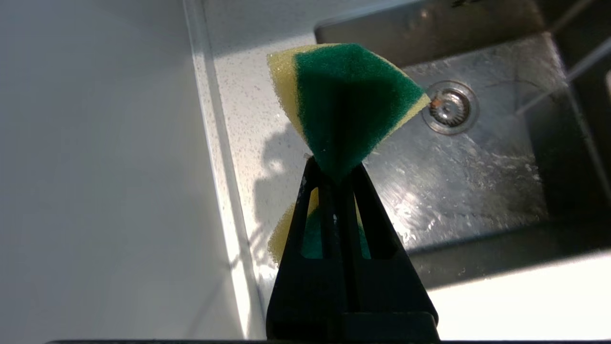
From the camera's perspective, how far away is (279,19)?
0.467m

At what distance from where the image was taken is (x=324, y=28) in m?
0.464

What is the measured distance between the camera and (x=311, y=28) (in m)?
0.457

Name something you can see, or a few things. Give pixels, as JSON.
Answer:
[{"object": "green-and-yellow sponge", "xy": [346, 100]}]
